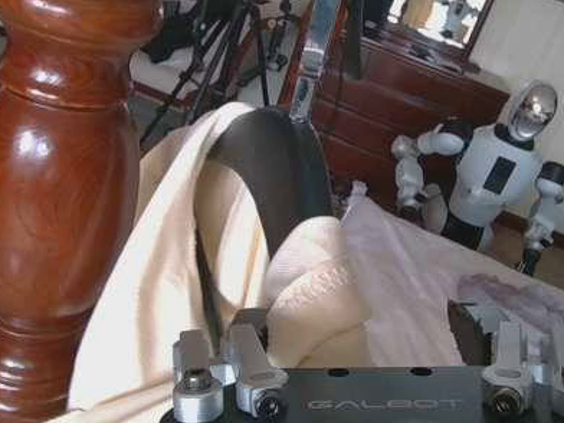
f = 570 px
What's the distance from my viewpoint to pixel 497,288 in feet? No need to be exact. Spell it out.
Five feet
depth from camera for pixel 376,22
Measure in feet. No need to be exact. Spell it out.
Ten feet
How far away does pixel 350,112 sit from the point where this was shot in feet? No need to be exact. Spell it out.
Ten feet
